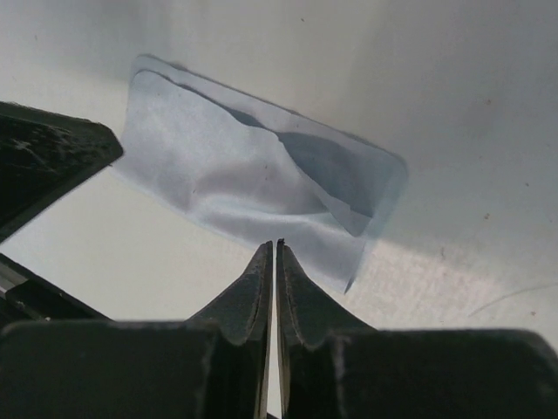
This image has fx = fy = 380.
**Question:** How far is the surface at <104, 277> to the surface at <54, 348>?
**Answer:** My estimate is 24.3 cm.

**Question:** depth check: the surface at <86, 358> vs the surface at <72, 186>, which is farther
**Answer:** Probably the surface at <72, 186>.

**Question:** Please report the distance between the lens and the surface at <327, 230>.
**Answer:** That's 16.7 cm.

**Question:** Which is nearer in depth, the surface at <104, 277> or the surface at <550, 286>?
**Answer:** The surface at <550, 286>, by the look of it.

**Question:** Not the pixel distance, the real one: how far is the surface at <503, 270> from the surface at <550, 286>?
**Answer:** Estimated: 1.6 cm.

**Question:** So how far away from us is the surface at <503, 270> in this picture?
**Answer:** Estimated at 14.1 cm.

